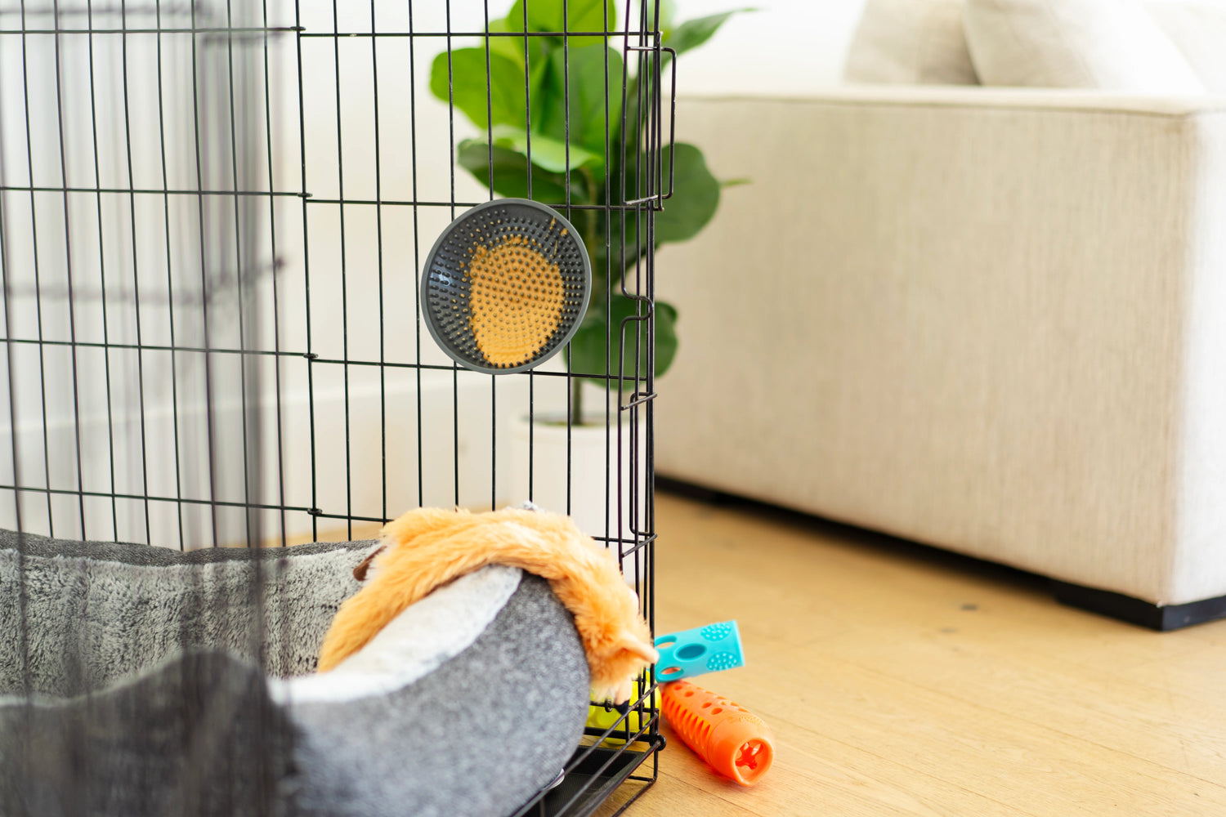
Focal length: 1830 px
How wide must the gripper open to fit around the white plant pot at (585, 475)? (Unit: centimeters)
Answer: 18.6 centimeters
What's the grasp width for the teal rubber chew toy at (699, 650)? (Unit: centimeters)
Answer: 3.9 centimeters
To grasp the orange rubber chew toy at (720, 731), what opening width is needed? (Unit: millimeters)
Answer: 55 millimeters
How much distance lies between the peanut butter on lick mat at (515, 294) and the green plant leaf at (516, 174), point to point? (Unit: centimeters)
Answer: 50.4 centimeters
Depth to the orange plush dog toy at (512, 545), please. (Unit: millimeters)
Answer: 1411 millimeters
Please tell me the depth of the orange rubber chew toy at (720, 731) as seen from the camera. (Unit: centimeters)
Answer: 159.5 centimeters
